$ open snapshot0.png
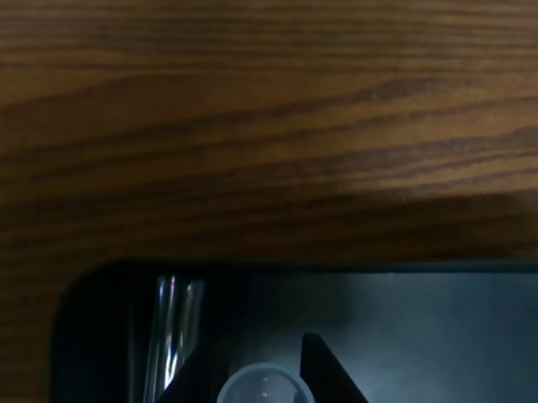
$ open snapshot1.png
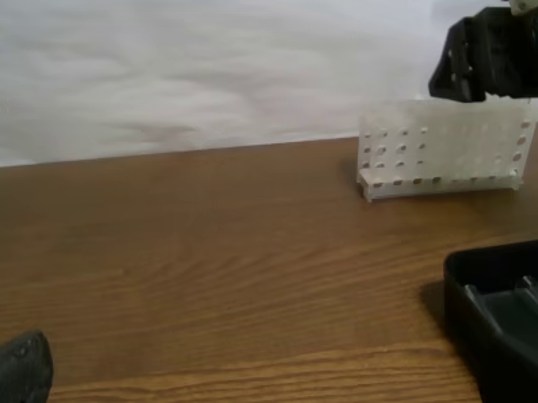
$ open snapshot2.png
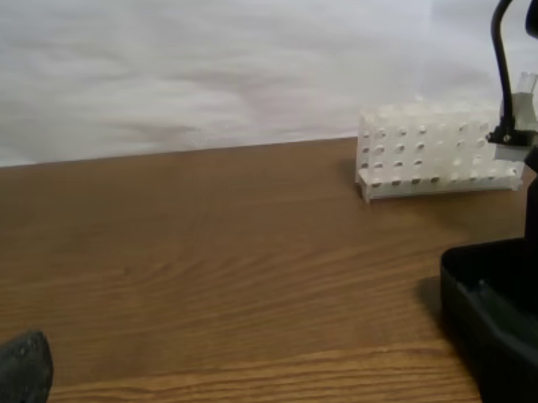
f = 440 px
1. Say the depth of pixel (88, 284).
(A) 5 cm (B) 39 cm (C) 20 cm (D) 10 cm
B
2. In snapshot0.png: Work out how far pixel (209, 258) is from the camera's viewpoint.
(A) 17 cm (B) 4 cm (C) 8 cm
A
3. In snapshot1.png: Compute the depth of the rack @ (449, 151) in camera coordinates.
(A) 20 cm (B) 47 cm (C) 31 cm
B
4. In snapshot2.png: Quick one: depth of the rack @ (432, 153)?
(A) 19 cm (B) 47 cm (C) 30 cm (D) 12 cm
B
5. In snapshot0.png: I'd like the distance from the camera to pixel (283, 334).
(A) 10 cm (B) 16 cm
B
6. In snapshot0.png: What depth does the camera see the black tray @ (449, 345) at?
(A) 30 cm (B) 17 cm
B
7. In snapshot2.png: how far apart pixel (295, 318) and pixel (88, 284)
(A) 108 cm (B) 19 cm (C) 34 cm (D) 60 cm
B
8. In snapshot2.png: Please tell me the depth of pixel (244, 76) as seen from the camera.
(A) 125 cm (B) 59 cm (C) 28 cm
B
